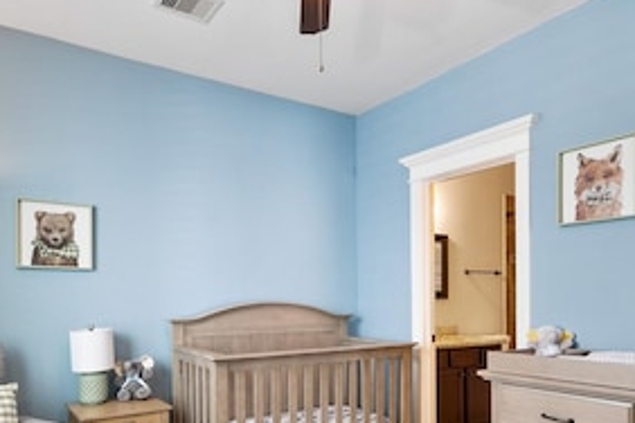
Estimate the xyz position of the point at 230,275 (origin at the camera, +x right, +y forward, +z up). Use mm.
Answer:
(-625, 3843, -492)

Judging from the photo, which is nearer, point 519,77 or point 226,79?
point 519,77

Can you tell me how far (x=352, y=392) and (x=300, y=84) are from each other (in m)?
2.21

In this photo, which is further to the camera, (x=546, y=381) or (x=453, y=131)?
(x=453, y=131)

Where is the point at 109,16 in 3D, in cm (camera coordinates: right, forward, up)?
(-114, 313, 103)

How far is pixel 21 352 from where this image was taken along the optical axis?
9.93ft

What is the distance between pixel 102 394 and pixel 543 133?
2.95 metres

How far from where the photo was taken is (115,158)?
138 inches

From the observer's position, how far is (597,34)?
9.57 feet

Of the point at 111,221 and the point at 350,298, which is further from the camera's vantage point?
the point at 350,298

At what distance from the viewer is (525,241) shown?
3146mm

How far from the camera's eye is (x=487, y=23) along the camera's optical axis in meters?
3.21

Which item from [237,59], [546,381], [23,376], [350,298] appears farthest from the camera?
[350,298]

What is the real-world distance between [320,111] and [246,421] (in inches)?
100

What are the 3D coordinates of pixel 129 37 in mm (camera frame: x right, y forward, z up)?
(-1106, 3344, 992)

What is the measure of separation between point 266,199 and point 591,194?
2.21 m

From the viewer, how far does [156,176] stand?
3.64m

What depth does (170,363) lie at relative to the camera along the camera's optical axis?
3.48 meters

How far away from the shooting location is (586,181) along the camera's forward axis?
113 inches

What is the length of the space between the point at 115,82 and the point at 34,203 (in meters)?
0.94

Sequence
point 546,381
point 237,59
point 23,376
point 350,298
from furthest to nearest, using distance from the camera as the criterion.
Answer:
point 350,298
point 237,59
point 23,376
point 546,381

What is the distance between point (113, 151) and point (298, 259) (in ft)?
5.01

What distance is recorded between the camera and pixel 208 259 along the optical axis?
148 inches
